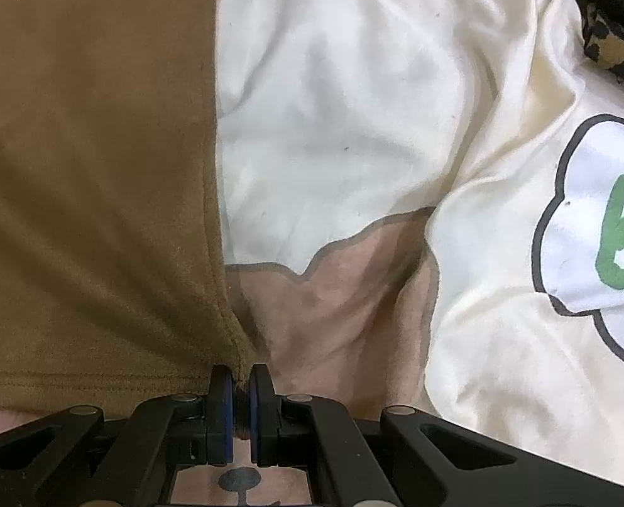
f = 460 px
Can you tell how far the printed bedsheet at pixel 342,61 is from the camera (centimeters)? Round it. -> 18
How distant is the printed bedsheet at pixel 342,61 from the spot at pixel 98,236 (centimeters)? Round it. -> 12
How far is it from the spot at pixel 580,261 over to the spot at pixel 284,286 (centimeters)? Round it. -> 12
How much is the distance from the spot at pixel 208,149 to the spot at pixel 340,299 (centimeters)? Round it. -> 7
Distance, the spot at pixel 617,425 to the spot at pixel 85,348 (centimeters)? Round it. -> 22
